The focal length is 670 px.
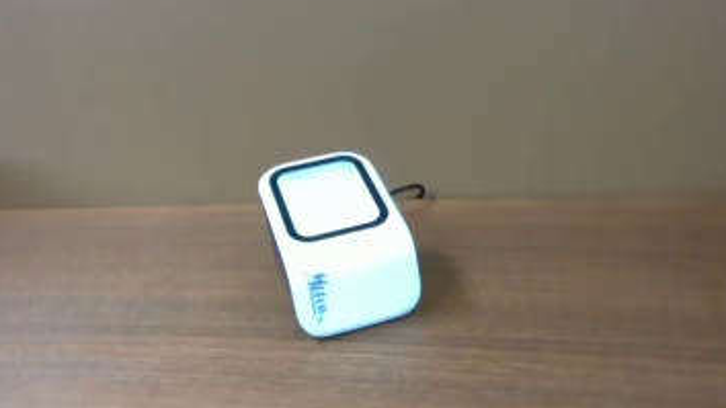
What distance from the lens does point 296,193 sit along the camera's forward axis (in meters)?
0.478

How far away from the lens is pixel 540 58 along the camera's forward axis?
1.843 feet

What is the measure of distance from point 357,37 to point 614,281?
0.296 meters

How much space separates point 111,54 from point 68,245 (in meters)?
0.190

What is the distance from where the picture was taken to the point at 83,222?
0.690 m

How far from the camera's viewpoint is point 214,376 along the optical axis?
0.426 m

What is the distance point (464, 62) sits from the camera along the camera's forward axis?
0.577 metres

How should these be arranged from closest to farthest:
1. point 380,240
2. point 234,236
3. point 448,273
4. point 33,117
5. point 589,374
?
point 589,374 < point 380,240 < point 448,273 < point 234,236 < point 33,117

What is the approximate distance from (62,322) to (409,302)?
0.270 meters

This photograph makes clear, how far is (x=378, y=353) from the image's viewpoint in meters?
0.425

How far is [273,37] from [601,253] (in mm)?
337

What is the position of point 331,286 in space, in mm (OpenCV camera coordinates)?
(-21, 54, 434)

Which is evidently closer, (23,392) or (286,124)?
(23,392)

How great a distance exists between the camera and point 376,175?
0.493 m

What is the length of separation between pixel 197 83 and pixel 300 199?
230 millimetres

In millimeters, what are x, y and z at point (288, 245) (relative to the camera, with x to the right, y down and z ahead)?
(-49, 27, 442)

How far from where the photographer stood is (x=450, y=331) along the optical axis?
1.442 feet

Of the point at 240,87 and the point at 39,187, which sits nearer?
the point at 240,87

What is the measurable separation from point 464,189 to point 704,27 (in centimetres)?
24.0

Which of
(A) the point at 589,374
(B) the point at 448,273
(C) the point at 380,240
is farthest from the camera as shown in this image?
(B) the point at 448,273

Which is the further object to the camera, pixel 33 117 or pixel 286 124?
pixel 33 117

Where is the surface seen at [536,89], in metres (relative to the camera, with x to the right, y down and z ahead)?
(0.149, -0.099, 0.574)

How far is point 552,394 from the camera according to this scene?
37.1cm
